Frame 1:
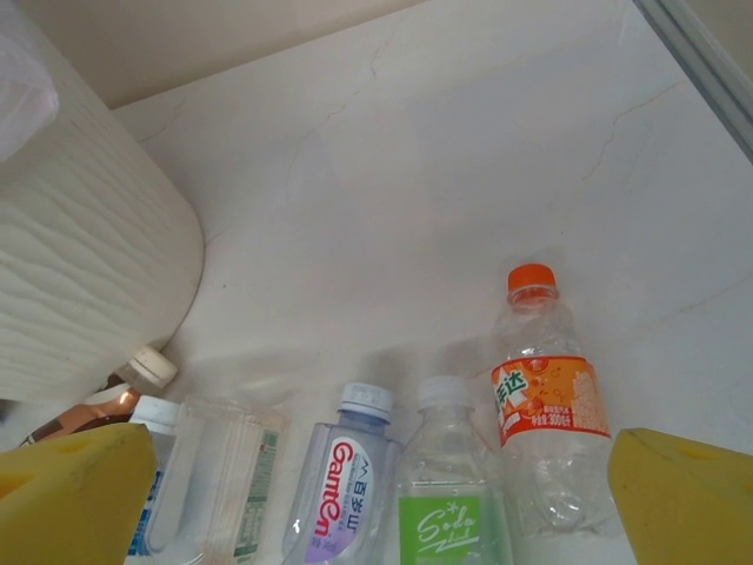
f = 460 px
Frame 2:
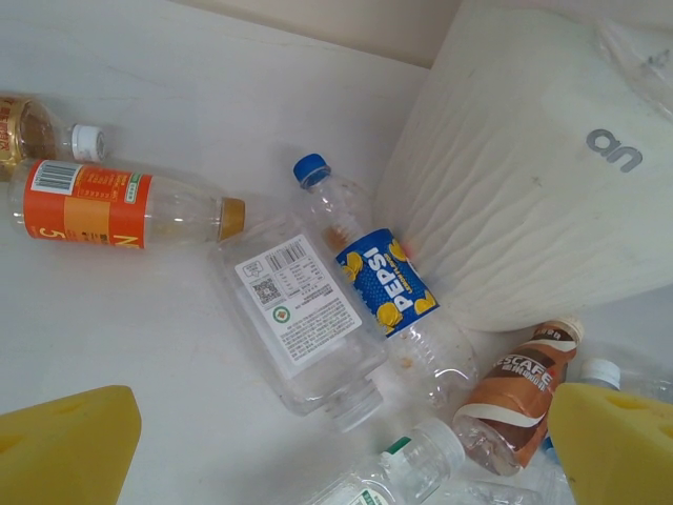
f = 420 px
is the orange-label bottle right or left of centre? left
